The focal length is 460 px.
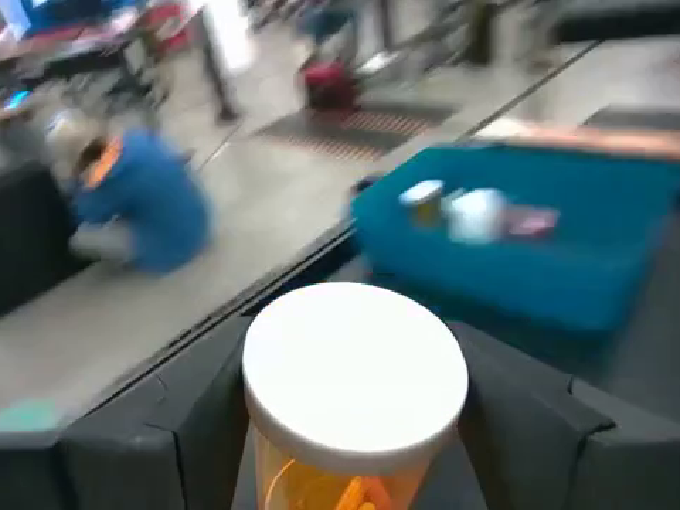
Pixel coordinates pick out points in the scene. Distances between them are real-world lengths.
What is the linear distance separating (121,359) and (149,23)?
9.136 ft

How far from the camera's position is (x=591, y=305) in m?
0.347

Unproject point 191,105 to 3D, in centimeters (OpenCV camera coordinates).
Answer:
(-139.5, -140.2, 422.4)

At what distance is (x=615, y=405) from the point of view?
68 mm

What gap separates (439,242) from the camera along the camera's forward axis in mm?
402

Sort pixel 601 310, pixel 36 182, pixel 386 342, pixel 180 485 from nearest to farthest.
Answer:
pixel 180 485
pixel 386 342
pixel 601 310
pixel 36 182

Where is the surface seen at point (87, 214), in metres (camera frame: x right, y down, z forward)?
(-1.166, -0.186, 2.030)

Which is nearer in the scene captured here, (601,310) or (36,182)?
(601,310)

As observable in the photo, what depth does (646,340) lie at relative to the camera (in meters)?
0.359

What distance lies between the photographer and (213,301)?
1.899 m

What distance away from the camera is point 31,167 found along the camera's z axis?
2.062m

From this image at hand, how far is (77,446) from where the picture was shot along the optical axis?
3.7cm

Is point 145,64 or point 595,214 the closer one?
point 595,214

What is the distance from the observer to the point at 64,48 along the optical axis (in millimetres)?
2923

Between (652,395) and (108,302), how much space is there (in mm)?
2128

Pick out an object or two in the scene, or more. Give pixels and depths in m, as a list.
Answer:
- half-hidden amber bottle [353, 391]: 0.081 m

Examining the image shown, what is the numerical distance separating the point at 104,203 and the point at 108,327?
54.7 centimetres

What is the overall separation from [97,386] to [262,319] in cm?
178.0
